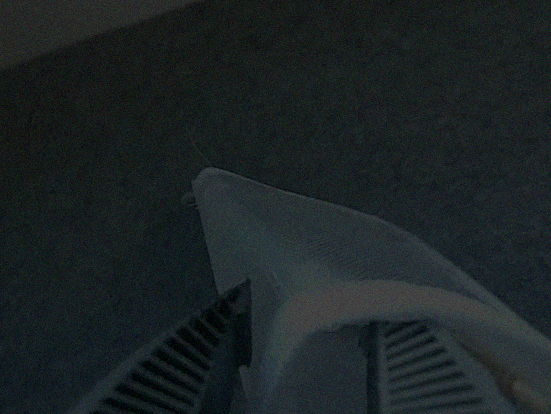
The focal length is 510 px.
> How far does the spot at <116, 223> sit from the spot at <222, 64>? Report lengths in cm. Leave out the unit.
14.6
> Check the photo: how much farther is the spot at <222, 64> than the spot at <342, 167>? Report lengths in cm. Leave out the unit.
6.1
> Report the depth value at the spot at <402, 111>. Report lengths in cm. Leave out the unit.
35.0
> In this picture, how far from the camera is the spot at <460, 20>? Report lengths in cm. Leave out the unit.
36.9
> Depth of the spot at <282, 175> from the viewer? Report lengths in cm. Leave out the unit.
35.2
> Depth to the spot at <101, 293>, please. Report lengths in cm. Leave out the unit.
34.8
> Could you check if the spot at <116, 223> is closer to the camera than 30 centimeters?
No
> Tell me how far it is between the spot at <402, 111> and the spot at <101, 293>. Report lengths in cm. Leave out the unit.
23.7
